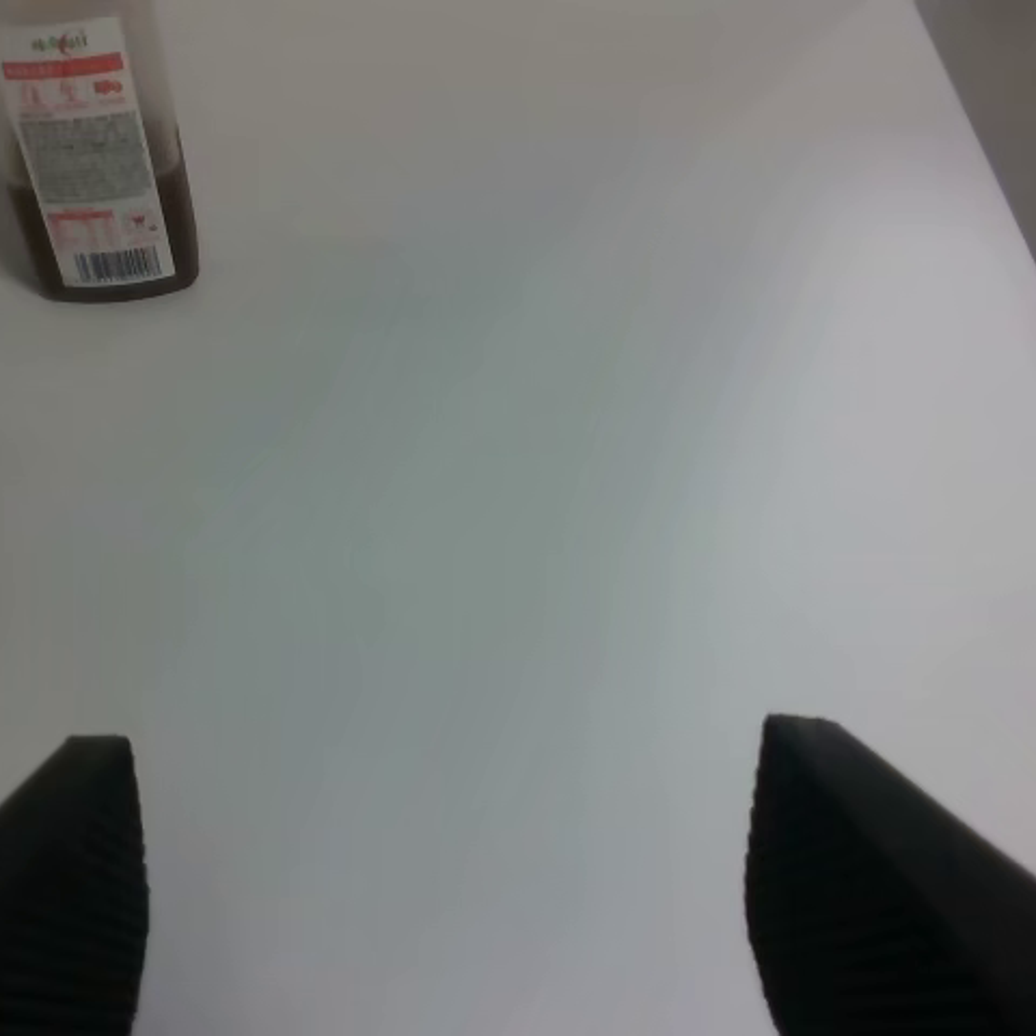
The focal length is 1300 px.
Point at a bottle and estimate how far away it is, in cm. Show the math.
Pixel: (70, 80)
Edge pixels: (0, 159), (175, 121)
Size in the image = √((175 − 0)² + (159 − 121)²) = 179 px
Actual size ≈ 6.1 cm
Depth = focal length × actual size / size in the image = 1300 × 6.1 / 179 = 44.3 cm
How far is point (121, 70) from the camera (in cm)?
42.4
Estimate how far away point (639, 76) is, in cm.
58.2
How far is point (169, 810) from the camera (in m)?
0.37
